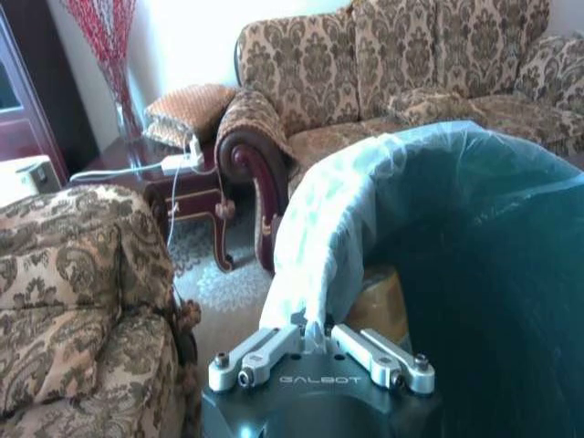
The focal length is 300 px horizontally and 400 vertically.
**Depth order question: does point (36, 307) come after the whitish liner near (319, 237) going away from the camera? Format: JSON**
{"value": true}

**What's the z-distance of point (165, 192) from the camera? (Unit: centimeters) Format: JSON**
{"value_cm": 148.9}

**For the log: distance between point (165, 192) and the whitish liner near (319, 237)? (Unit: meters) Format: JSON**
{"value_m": 1.473}

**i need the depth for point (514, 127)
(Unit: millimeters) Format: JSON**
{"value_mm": 1515}

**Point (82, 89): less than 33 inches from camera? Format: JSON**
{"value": false}

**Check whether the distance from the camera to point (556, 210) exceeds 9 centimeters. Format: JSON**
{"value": true}

